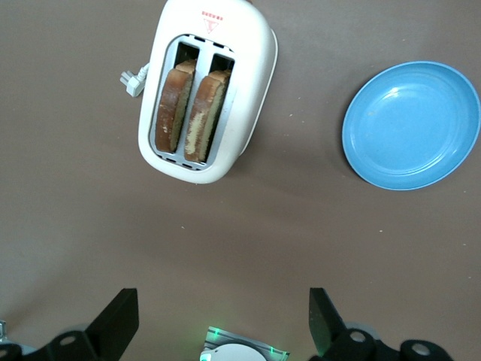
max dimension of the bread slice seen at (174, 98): 11 centimeters
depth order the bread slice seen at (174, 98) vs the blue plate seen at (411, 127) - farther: the blue plate
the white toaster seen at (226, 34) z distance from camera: 31 centimeters
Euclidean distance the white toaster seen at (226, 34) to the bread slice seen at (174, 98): 9 centimeters
